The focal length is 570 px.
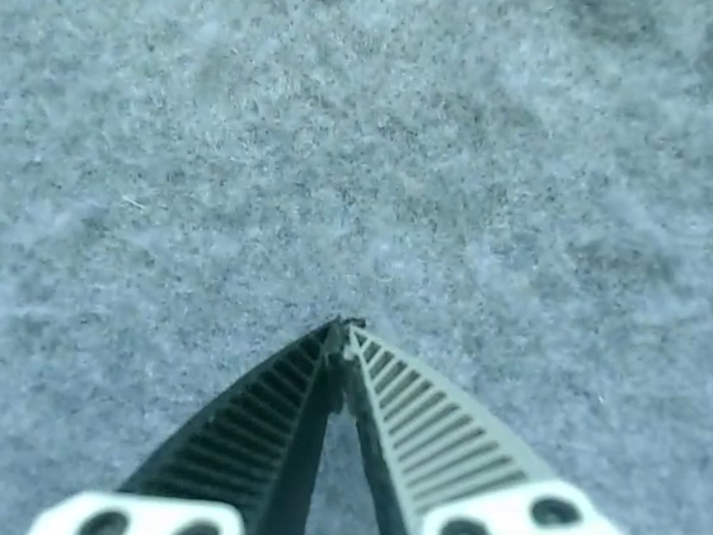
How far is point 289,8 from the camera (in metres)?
0.141

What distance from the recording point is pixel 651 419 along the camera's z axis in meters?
0.129

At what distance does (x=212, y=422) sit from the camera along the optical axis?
9.7 centimetres

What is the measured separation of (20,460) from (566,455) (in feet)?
0.413

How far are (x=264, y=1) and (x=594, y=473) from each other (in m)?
0.136

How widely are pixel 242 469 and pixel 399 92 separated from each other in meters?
0.092

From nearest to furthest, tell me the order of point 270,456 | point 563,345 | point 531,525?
point 531,525 → point 270,456 → point 563,345

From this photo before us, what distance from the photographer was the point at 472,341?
0.133m

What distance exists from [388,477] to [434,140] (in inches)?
3.16

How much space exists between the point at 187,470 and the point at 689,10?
14.7 cm

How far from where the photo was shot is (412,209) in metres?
0.136

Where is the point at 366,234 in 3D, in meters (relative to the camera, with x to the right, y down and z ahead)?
(0.002, -0.008, 0.136)

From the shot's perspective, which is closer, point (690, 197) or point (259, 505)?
point (259, 505)

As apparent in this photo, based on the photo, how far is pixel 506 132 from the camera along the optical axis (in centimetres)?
13.6

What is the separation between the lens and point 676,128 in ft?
0.436

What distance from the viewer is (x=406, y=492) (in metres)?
0.083

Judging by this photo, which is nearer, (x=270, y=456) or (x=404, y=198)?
(x=270, y=456)

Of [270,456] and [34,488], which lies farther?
[34,488]

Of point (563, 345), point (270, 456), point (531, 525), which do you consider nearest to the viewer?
point (531, 525)

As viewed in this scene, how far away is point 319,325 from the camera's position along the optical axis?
13.6cm

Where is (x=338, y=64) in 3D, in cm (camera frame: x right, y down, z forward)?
(-0.4, -5.0, 13.9)

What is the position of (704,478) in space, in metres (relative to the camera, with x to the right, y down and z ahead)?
(0.078, 0.047, 0.128)

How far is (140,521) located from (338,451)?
66 mm
